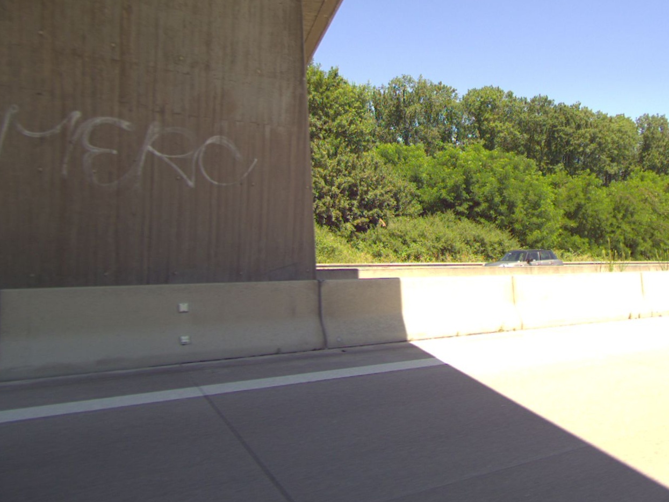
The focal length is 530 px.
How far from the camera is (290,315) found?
270 inches

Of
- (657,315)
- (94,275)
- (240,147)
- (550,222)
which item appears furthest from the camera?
(550,222)

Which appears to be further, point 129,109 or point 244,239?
point 244,239

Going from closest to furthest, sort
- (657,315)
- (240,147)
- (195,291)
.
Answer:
1. (195,291)
2. (240,147)
3. (657,315)

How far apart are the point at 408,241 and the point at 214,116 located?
28.5 m

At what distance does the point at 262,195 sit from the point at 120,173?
6.05ft

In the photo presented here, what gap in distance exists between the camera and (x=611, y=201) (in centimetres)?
4600

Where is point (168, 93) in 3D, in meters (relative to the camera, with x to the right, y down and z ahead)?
(-2.12, -1.95, 6.91)

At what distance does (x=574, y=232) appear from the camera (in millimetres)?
43545

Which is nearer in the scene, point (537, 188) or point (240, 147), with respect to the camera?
point (240, 147)

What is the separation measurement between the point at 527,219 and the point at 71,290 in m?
38.7

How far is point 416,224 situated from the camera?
1461 inches

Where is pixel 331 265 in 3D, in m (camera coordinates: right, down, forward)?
(-0.05, 0.26, 9.71)

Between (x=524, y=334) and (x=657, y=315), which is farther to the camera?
(x=657, y=315)

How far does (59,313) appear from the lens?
5810mm

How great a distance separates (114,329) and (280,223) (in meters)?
2.70

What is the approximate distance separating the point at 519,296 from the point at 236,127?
5.22 m

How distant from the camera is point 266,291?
6.81 meters

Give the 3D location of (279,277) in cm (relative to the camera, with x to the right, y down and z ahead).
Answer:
(-80, 37, 789)

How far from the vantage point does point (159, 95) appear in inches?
271

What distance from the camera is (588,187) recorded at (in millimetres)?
43948

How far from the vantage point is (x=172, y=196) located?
711 cm

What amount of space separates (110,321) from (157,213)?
1.59 meters
